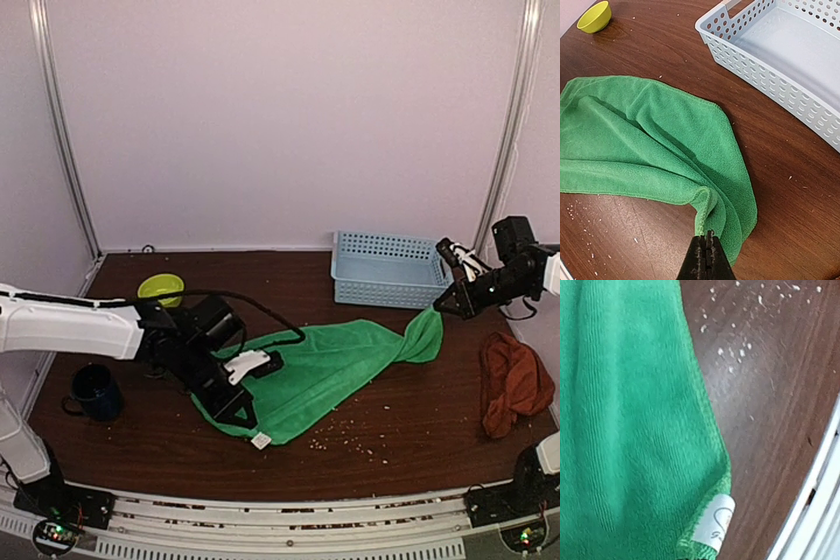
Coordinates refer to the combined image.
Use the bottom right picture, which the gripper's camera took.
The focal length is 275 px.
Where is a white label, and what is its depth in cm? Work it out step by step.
Position in the image: (716, 522)
Edge pixels: (701, 515), (727, 526)
Span in the image = √((727 − 701)² + (526 − 515)²) = 28 px
True span ≈ 1.2 cm
Distance from the camera = focal length × true span / span in the image = 275 × 1.2 / 28 = 11.8 cm
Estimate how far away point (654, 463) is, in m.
0.14
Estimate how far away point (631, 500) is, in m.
0.14
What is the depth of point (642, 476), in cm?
14.1
